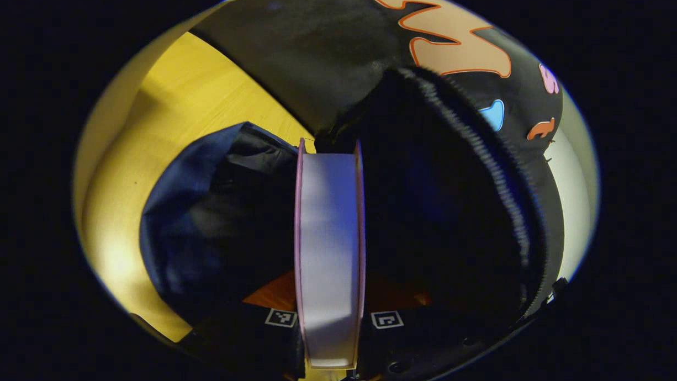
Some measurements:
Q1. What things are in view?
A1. Book, dark bag, gripper fingers, yellowish wooden surface

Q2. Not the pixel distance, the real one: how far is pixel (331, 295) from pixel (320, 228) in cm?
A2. 4.0cm

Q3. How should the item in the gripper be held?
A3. Firmly, by both covers

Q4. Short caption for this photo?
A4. Gripper holding a book over an open bag

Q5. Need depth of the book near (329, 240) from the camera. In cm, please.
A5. 8.1cm

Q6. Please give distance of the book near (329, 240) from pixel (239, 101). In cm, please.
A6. 34.9cm

